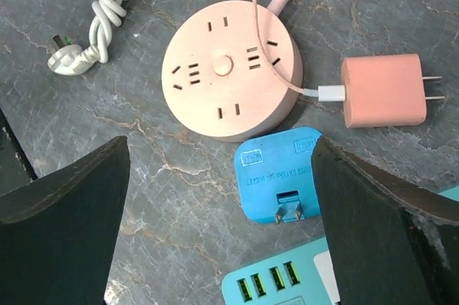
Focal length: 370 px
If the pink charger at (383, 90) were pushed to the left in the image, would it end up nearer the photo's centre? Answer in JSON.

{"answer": "yes"}

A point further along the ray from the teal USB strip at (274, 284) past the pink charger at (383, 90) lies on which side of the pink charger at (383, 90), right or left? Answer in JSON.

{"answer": "right"}

